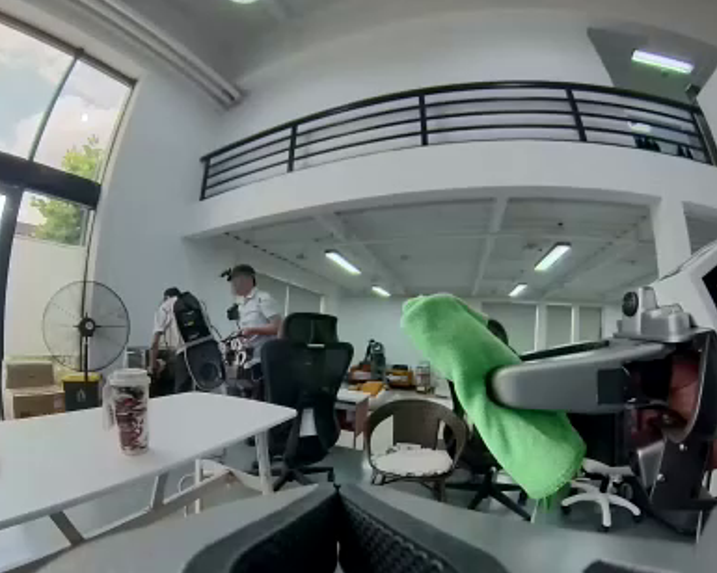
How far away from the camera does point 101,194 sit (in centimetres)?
264.4

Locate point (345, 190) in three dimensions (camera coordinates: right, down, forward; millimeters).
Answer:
(-121, -960, 2816)

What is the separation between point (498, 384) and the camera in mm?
152

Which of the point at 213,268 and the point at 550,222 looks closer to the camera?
the point at 550,222

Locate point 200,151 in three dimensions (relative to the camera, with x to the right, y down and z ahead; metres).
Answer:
(-2.392, -2.215, 3.951)

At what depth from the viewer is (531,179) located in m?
2.252

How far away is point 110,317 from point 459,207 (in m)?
3.879

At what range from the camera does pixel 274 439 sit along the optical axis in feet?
4.379

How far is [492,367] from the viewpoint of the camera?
0.540 feet

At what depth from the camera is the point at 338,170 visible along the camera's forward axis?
2897 millimetres

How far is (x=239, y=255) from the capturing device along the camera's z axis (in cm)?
465.7

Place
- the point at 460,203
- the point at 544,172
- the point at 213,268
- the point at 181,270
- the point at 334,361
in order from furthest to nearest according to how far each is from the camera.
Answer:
1. the point at 213,268
2. the point at 181,270
3. the point at 460,203
4. the point at 544,172
5. the point at 334,361

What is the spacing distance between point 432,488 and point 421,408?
0.688 metres

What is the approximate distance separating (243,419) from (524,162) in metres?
2.825

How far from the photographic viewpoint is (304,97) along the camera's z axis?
3.553 m

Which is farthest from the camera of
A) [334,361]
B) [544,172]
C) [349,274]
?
[349,274]

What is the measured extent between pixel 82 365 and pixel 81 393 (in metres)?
0.274

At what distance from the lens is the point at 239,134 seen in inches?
155.32

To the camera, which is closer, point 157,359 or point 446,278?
point 157,359

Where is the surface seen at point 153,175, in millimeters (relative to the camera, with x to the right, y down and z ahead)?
(-2666, -1611, 3209)

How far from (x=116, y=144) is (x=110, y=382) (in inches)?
157.65

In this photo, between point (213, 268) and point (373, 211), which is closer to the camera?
point (373, 211)

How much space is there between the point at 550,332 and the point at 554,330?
94 millimetres
